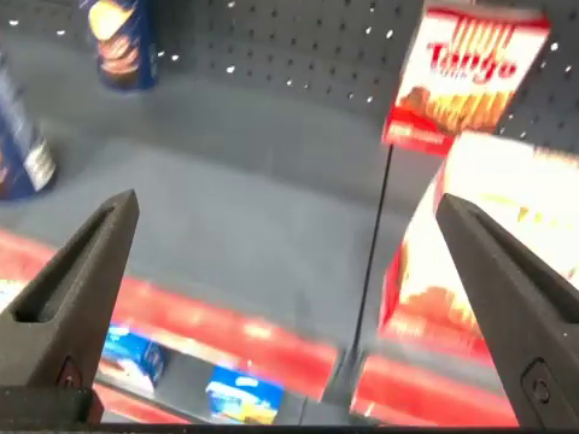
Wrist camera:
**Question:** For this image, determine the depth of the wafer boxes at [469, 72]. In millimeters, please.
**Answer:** The depth is 384 millimeters.

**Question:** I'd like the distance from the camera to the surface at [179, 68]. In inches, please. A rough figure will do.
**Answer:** The surface at [179, 68] sits about 20 inches away.

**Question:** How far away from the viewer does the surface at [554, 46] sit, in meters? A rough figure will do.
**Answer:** I'd say 0.40 meters.

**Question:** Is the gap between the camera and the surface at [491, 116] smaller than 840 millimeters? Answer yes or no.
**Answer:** Yes.

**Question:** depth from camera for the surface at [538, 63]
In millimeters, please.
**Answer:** I'd estimate 407 millimeters.

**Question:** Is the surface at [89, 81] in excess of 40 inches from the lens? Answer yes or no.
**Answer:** No.

